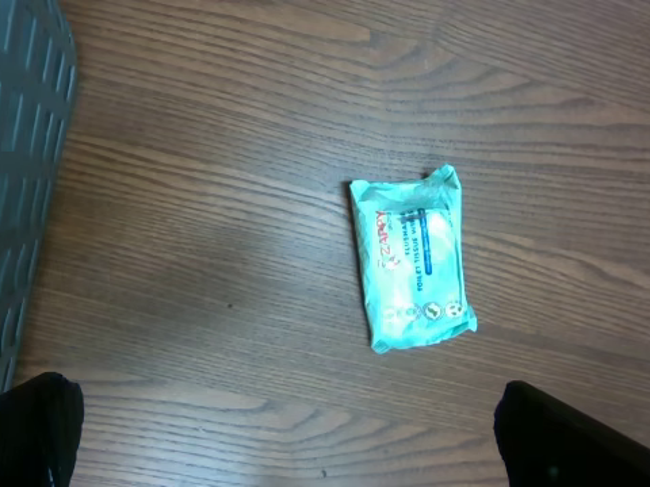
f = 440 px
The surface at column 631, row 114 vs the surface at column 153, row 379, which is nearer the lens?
the surface at column 153, row 379
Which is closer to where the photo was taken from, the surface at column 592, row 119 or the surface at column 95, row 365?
the surface at column 95, row 365
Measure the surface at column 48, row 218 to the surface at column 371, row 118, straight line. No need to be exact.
24 cm
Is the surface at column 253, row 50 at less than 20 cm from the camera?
no
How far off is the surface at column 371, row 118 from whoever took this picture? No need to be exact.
33 cm
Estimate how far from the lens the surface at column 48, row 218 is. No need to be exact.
29 cm
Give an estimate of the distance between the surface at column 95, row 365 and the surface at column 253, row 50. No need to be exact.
25 cm
